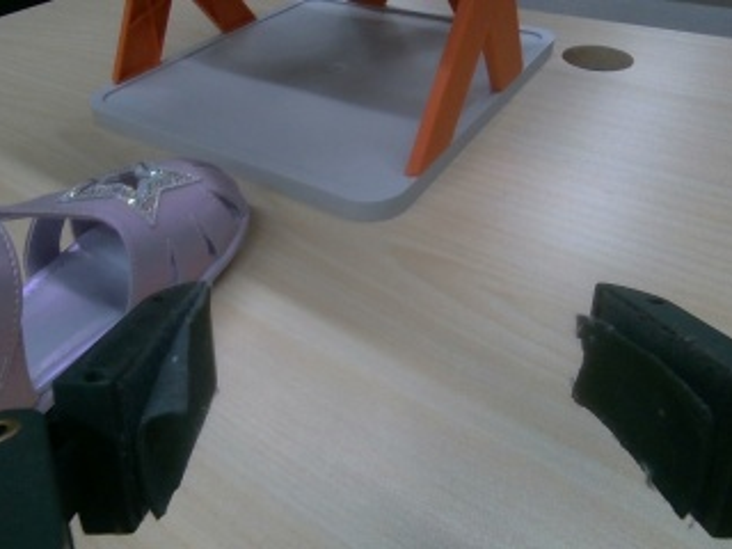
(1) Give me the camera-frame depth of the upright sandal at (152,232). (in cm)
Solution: roughly 17.9 centimetres
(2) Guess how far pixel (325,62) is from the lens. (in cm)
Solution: roughly 36.0 centimetres
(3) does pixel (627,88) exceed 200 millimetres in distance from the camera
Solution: yes
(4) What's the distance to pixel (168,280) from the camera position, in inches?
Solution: roughly 7.3 inches
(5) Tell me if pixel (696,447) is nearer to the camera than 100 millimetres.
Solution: yes
